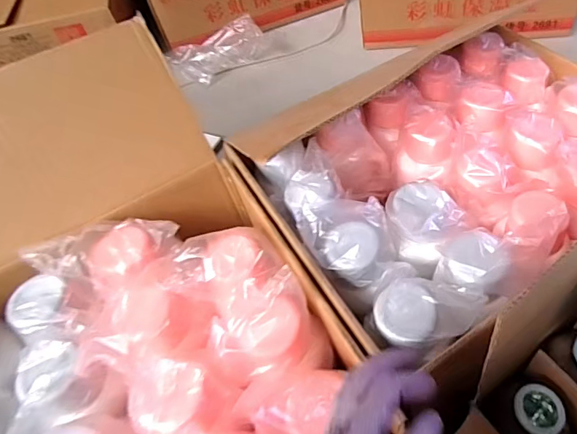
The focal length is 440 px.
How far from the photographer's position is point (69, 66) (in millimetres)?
799

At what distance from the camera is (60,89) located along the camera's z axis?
806 millimetres

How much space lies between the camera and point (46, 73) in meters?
0.771

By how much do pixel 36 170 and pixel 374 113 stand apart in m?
0.610

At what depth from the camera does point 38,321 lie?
0.670 metres

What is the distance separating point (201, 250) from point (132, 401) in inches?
7.36

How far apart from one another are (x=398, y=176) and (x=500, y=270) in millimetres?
323

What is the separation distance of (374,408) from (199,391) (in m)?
0.286

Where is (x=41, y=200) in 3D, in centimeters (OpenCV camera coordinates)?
(-43.2, -3.6, 86.9)

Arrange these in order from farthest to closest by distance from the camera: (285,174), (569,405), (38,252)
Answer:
(285,174) → (38,252) → (569,405)

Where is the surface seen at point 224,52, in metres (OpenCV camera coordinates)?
(-0.183, -0.484, 1.291)

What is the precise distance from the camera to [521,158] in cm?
73.1

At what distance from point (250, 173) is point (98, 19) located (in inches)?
28.83

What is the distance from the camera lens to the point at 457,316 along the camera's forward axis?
57.5 cm

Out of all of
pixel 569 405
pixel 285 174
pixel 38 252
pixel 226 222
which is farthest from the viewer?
pixel 226 222

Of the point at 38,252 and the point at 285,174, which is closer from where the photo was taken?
the point at 38,252

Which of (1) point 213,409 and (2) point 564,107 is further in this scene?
(2) point 564,107

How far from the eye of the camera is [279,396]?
514 millimetres

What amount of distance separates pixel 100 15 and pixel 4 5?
0.255m

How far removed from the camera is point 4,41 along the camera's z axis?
3.785ft

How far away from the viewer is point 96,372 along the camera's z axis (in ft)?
2.089

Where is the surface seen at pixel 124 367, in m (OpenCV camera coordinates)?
(-0.195, 0.180, 0.609)

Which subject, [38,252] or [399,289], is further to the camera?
[38,252]
